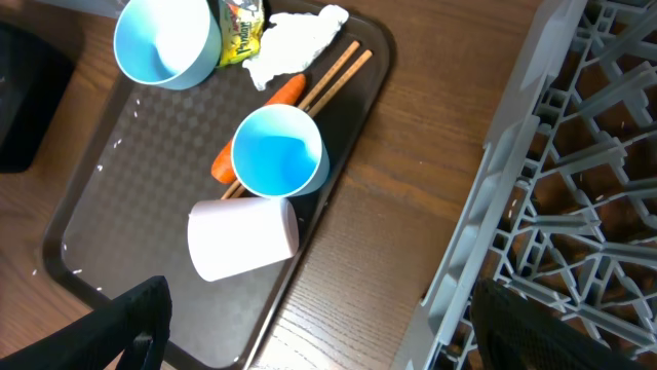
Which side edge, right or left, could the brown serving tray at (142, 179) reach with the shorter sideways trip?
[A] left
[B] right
[A]
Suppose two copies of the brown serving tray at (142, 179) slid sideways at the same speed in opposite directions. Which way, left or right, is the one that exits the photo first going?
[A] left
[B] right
[A]
